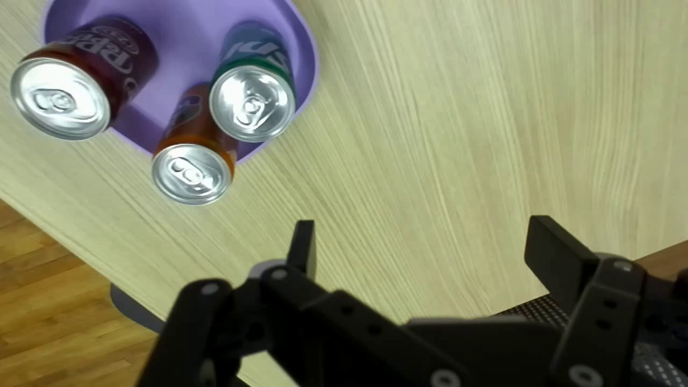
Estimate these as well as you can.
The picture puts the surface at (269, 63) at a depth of ten inches.
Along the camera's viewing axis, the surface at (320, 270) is twenty inches out.
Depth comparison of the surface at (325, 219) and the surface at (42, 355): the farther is the surface at (42, 355).
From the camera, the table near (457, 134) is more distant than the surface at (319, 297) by twelve inches.
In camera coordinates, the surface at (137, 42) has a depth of twelve inches.
